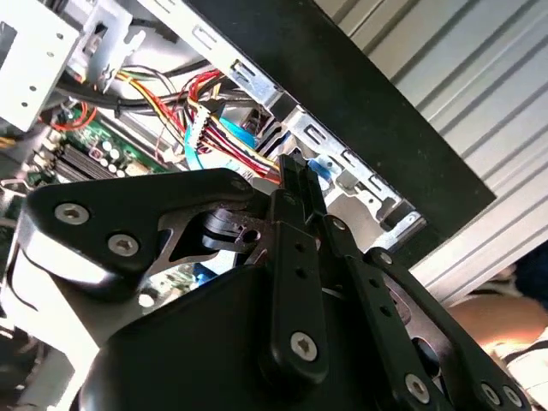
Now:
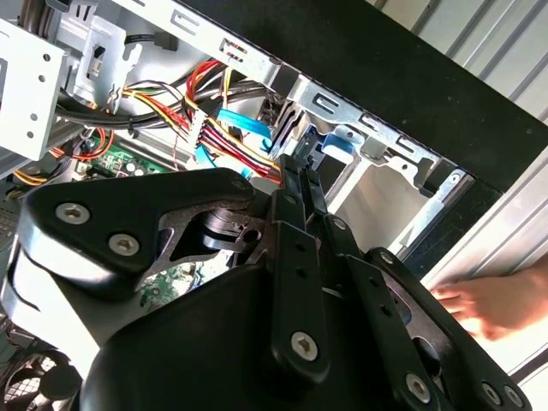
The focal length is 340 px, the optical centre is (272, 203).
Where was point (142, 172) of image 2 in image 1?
[118, 153]
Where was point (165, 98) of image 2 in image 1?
[157, 87]
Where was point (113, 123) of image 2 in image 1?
[101, 102]
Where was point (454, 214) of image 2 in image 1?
[405, 249]
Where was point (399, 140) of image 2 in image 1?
[371, 178]
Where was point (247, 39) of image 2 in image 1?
[258, 65]
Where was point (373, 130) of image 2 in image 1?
[351, 165]
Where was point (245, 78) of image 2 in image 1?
[238, 89]
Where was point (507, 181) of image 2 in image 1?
[451, 230]
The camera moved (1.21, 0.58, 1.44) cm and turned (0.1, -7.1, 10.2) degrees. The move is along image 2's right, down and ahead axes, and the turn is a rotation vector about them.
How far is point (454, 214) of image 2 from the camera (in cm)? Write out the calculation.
In image 1: (405, 249)
Lens distortion: small
Corrected for the turn = (405, 249) rotated by (-0.1, 7.1, -10.2) degrees = (463, 223)
Parallax in x = 463 − 454 = 9 px, too small to triangulate
Estimated depth ≈ 17.7 cm
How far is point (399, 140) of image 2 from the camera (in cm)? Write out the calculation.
In image 1: (371, 178)
Lens distortion: small
Corrected for the turn = (371, 178) rotated by (-0.1, 7.1, -10.2) degrees = (412, 156)
Parallax in y = 156 − 140 = 16 px
Pixels from centre = 156 − 203 = -47 px
Depth = (focal length × move down − pixels from centre × move ahead) ÷ parallax = (340 × 0.58 − (-47) × 1.44) ÷ 16 = (197.2 − (-67.68)) ÷ 16 = 264.88 ÷ 16 = 16.6 cm
